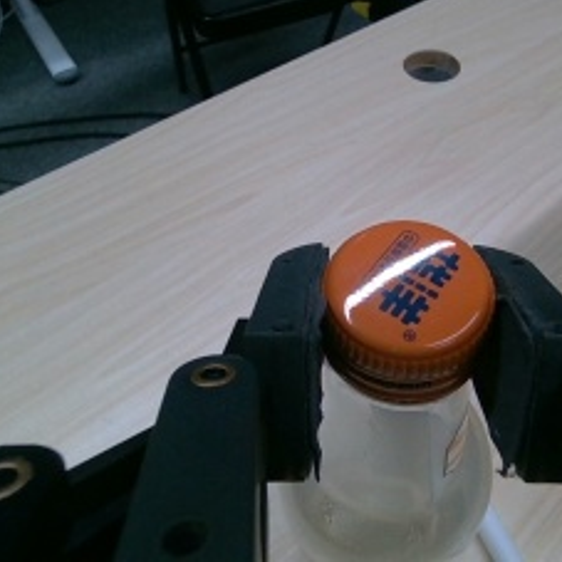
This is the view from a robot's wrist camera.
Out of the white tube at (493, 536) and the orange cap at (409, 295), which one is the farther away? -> The white tube
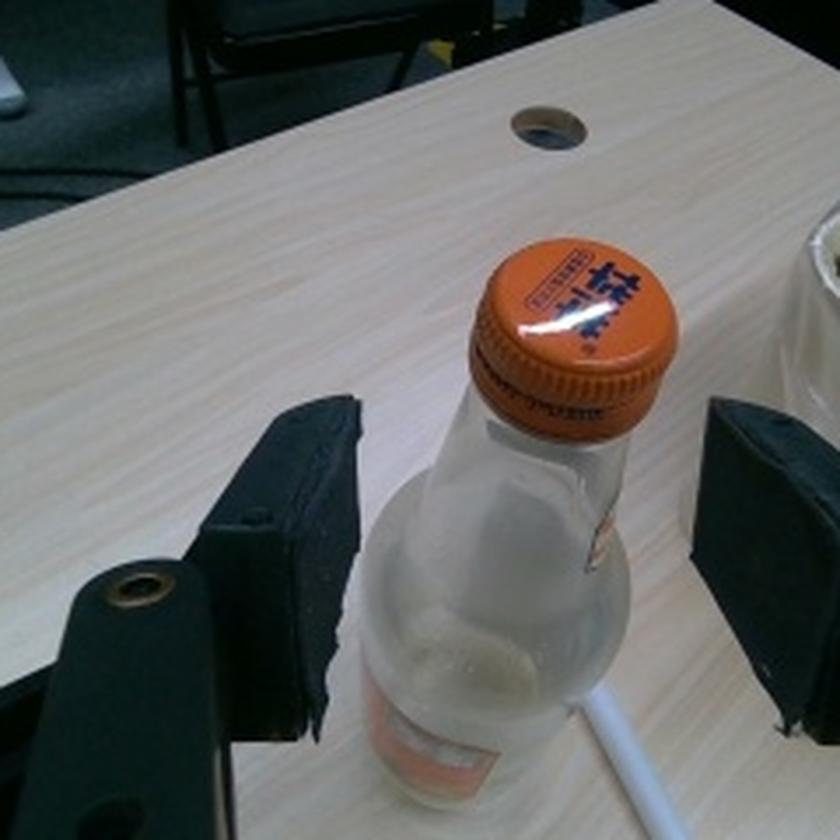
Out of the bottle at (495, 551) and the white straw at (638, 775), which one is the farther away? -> The white straw
